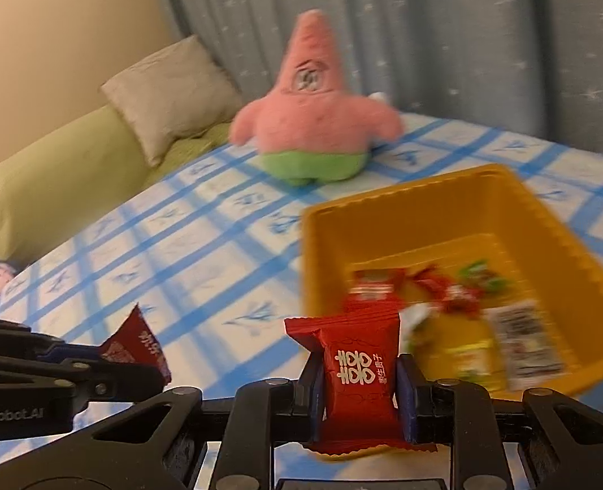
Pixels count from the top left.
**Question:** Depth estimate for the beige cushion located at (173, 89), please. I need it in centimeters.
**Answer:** Around 140.0 cm.

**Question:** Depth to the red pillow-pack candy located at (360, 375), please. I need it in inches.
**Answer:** About 4.9 in from the camera.

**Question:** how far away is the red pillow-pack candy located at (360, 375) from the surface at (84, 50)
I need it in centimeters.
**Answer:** Best guess: 181.0 cm.

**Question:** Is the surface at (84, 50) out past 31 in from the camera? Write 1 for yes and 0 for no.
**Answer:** 1

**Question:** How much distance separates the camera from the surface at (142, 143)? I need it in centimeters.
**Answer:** 138.0 cm from the camera.

